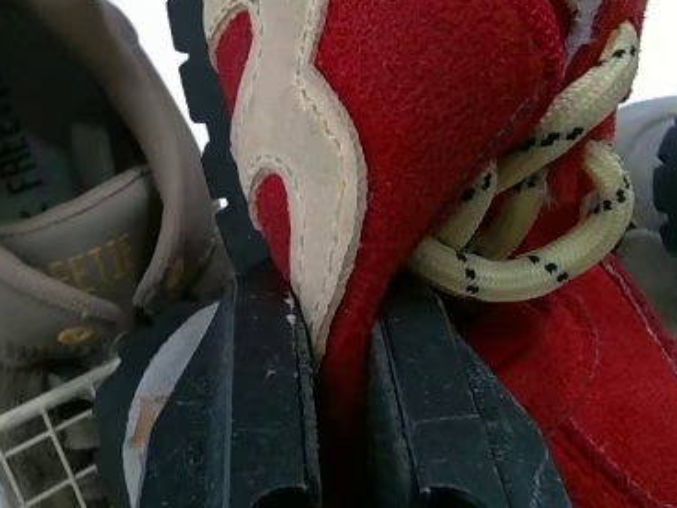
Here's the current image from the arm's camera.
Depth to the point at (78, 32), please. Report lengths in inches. ~6.9 inches
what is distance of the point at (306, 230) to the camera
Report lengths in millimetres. ~79 millimetres
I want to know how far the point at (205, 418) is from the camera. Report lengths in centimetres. ~6.6 centimetres
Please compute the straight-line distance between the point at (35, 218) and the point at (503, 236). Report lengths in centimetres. ~13.0 centimetres
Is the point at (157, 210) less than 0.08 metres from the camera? no
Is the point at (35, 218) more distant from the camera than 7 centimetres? yes
